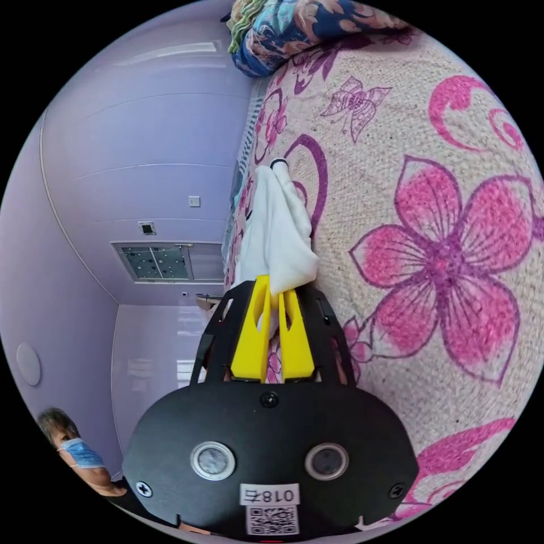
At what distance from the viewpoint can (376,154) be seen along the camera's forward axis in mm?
80

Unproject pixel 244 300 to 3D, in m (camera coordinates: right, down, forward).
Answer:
(-0.018, 0.013, 0.095)

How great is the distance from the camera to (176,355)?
207.3 cm

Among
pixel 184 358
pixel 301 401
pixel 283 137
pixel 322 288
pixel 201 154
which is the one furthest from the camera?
pixel 184 358

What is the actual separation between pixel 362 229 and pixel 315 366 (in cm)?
9.7

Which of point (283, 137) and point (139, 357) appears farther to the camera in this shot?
point (139, 357)

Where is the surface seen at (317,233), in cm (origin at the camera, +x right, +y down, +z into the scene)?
(4.5, -4.6, 15.9)

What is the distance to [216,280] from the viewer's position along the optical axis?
2.17 meters

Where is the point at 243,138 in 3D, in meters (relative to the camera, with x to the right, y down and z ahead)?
(-0.179, -0.840, 0.733)

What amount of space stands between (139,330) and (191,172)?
2.60 metres

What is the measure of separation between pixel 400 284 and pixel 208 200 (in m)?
1.42

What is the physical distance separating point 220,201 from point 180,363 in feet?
7.70

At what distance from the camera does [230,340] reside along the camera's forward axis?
7.2cm

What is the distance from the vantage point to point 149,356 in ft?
6.19

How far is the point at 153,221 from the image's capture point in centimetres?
117.9

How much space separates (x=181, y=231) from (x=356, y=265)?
5.381 feet

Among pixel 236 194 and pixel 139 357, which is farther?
pixel 139 357

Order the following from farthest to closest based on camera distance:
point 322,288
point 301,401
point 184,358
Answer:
point 184,358, point 322,288, point 301,401

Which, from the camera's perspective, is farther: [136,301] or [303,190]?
[136,301]

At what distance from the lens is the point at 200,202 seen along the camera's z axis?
45.98 inches

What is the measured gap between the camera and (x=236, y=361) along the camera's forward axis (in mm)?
63

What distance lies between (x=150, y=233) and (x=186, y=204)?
0.53 metres

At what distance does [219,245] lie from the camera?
1626mm
